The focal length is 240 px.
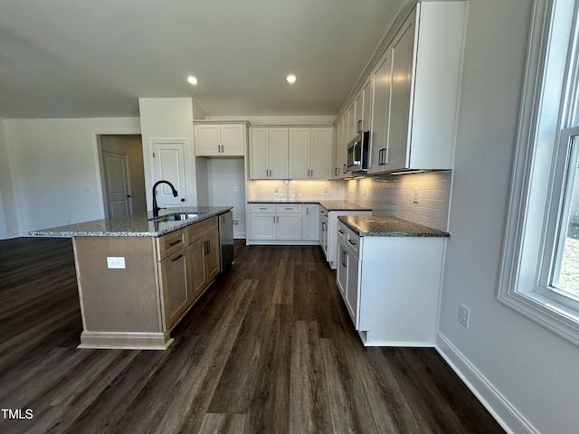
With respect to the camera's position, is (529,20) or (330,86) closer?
(529,20)

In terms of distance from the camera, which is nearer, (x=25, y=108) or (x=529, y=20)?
(x=529, y=20)

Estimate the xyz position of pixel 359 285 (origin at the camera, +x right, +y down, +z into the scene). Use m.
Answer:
(0.53, 0.52, 1.78)

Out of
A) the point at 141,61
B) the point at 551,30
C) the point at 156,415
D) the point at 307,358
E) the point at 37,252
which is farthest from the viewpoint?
the point at 37,252

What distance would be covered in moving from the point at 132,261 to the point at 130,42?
2784 mm

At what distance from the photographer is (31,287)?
9.28ft

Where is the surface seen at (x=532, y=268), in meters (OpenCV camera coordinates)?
(1.19, 0.25, 1.16)

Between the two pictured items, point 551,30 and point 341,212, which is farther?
point 341,212

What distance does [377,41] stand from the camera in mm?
2719

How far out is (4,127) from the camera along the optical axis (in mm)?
5156

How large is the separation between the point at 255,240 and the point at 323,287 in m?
2.27

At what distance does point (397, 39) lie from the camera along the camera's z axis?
178cm

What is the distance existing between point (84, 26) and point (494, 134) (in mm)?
4004

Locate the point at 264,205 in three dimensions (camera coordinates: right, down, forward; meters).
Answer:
(-0.49, -0.22, 4.60)

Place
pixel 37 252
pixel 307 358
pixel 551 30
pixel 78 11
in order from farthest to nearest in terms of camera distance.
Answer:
pixel 37 252, pixel 78 11, pixel 307 358, pixel 551 30

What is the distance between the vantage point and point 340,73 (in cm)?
338

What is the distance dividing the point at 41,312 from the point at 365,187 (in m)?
4.06

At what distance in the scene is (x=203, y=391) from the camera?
142 centimetres

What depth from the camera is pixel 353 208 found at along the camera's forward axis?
3.40 metres

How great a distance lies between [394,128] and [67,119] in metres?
6.73

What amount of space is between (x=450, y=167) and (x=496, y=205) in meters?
0.45

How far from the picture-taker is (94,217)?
546 centimetres

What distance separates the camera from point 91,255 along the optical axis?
1.73m
